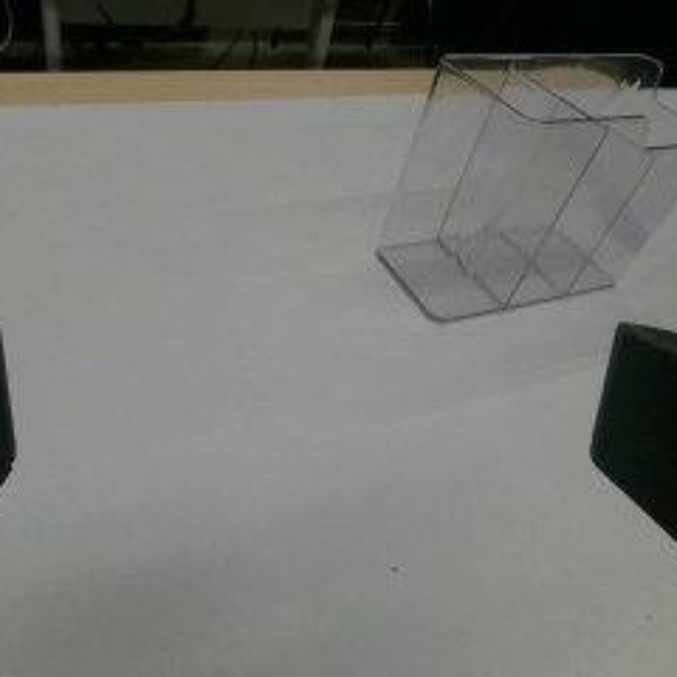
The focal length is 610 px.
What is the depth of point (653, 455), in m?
0.081
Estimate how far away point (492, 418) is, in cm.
25.2
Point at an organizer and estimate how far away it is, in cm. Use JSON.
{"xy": [551, 167], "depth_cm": 23.7}
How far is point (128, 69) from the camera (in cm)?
186.5
